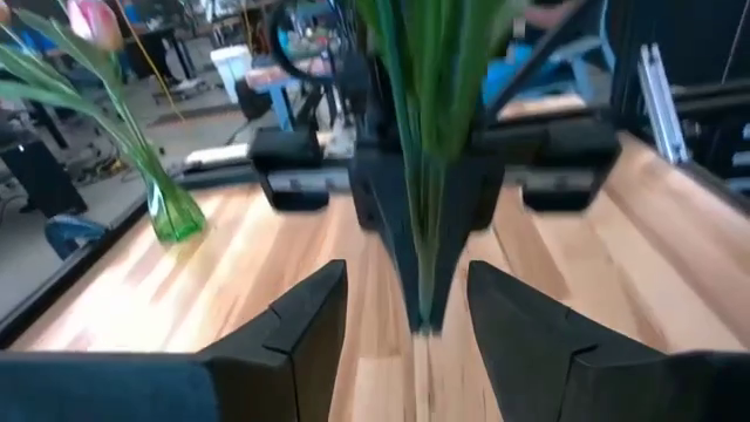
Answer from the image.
[request] What move in the plane at right angles to the fingers makes the tool tip face the pink tulip at (91, 16) head-on? In millimeters, please.
[reply] left: 264, up: 106
[request] Project the fingertip-to-pink tulip at (91, 16) vector onto the approach axis: how long is it? In millimeters, please. Leave out the unit.
[reply] 275
